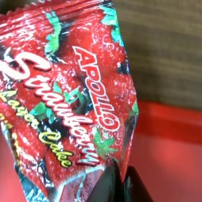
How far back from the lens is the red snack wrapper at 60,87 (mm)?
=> approx. 90mm
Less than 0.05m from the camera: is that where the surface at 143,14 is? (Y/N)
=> N
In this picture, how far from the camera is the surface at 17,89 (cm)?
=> approx. 9.3cm
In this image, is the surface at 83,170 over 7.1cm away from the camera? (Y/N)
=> Y
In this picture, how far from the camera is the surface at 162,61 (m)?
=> approx. 0.108m
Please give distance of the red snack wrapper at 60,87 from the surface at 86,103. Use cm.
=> approx. 1.1cm
